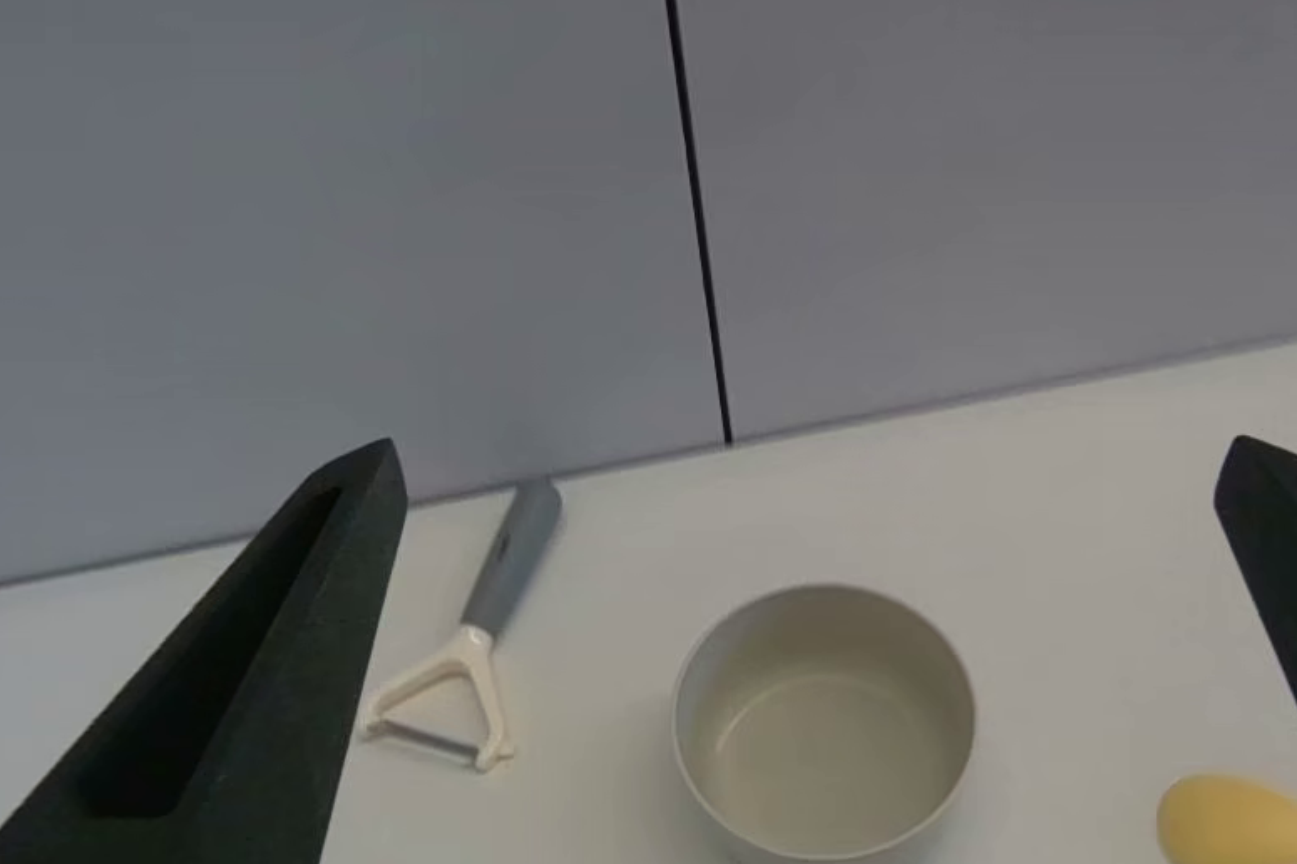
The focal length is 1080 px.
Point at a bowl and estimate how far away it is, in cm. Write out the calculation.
Location: (820, 685)
Edges: (675, 738), (973, 738)
Span in the image = 973 - 675 = 298 px
Physical span ~ 11.5 cm
Distance = focal length * physical span / span in the image = 1080 * 11.5 / 298 = 41.7 cm
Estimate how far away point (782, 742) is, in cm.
44.1
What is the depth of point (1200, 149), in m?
0.463
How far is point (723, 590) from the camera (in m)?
0.504
